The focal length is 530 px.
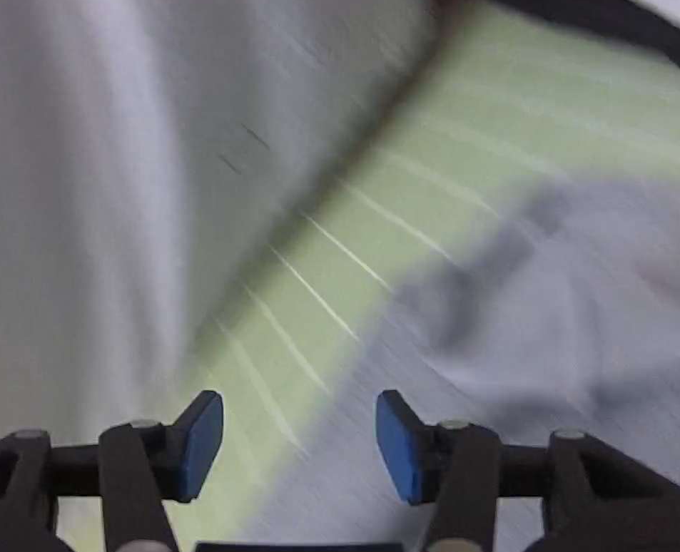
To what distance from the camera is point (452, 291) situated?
29.7 cm

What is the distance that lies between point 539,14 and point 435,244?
0.627 ft

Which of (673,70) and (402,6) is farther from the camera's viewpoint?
(402,6)

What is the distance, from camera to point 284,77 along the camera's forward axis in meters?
0.335

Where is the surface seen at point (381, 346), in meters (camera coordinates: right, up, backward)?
(0.025, -0.042, -0.315)

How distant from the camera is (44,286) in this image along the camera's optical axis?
36.4cm

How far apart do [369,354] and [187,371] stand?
188mm

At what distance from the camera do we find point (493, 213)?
301mm

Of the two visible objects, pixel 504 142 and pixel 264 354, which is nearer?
pixel 504 142

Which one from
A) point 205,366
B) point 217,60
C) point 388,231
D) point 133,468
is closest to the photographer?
point 133,468

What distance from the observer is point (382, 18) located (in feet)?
1.128

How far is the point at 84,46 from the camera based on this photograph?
0.294 metres

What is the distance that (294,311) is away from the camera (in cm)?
38.6

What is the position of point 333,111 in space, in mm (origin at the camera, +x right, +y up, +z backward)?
(-4, 115, -361)

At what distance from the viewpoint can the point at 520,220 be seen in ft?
0.934

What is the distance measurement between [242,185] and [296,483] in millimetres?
205

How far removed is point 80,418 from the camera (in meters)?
0.432

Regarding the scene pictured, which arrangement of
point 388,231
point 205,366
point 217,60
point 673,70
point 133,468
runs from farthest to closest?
point 205,366, point 388,231, point 217,60, point 673,70, point 133,468

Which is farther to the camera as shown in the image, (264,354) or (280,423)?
(264,354)

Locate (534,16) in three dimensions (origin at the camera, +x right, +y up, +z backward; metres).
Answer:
(0.146, 0.190, -0.342)

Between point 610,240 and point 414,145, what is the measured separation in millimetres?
178

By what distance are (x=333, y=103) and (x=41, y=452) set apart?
32.2 cm

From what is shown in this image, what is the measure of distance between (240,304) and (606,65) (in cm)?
32.5
